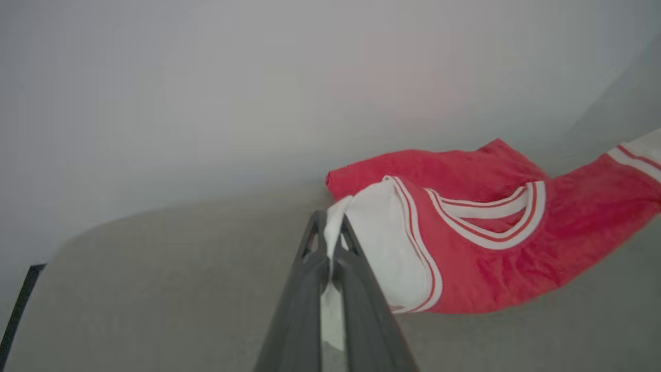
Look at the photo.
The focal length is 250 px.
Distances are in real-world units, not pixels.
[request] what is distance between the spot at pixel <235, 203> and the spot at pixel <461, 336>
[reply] 26.3 cm
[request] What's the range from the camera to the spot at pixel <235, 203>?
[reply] 29.4 cm
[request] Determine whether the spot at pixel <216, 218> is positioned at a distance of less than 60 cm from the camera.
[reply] Yes
